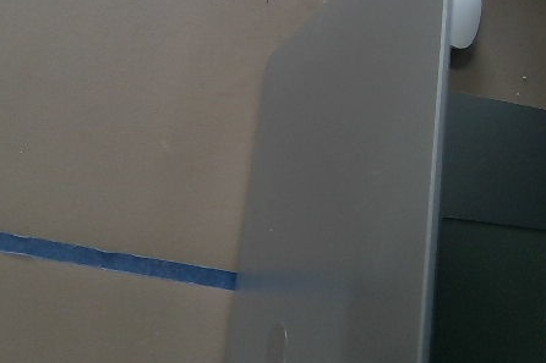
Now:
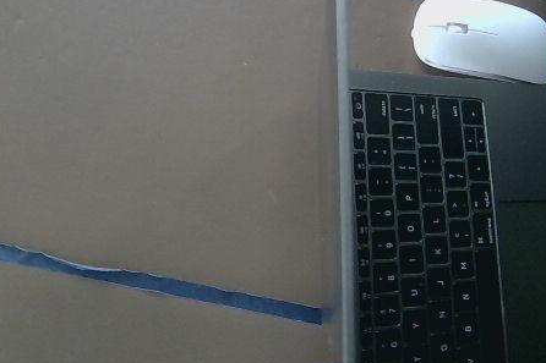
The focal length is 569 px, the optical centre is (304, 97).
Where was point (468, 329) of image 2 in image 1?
moved
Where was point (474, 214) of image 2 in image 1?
moved
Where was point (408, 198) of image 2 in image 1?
moved
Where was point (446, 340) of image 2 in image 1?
moved
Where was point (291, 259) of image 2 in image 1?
[186, 216]
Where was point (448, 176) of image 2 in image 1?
moved
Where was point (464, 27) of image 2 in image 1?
out of view
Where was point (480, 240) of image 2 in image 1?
moved
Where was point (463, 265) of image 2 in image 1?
moved
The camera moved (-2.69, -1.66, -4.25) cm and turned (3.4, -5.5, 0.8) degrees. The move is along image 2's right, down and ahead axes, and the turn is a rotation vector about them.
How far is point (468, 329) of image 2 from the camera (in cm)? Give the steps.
Same point in image 1: it moved, so can't triangulate
Depth ≈ 35.2 cm
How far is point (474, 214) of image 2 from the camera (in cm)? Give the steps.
Same point in image 1: it moved, so can't triangulate
Depth ≈ 37.4 cm
